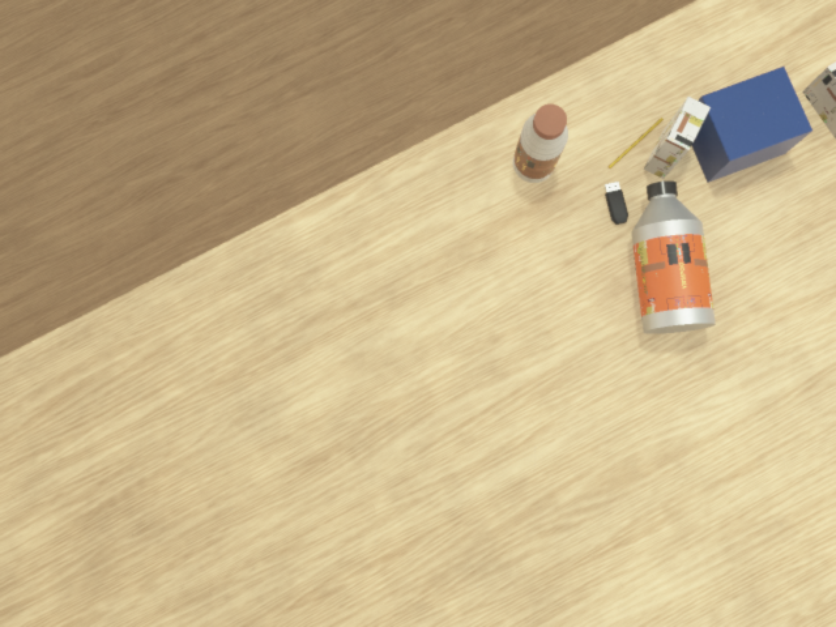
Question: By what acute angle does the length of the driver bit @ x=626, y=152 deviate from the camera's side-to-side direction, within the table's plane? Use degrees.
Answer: 43

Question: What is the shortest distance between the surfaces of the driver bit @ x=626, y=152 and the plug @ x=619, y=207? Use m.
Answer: 0.016

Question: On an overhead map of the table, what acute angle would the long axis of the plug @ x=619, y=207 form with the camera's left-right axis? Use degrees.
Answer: 78

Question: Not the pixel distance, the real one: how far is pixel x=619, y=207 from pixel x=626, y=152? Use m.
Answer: 0.062

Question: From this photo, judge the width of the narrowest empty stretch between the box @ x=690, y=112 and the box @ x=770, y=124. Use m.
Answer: 0.006

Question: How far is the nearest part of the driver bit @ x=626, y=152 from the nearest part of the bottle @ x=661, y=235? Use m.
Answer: 0.048

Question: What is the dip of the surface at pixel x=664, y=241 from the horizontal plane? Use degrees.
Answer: 21

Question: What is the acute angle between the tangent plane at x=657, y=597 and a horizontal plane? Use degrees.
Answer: 0

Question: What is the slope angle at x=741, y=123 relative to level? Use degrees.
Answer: 0

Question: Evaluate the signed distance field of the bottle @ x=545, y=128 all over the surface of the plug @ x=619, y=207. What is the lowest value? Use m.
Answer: 0.054

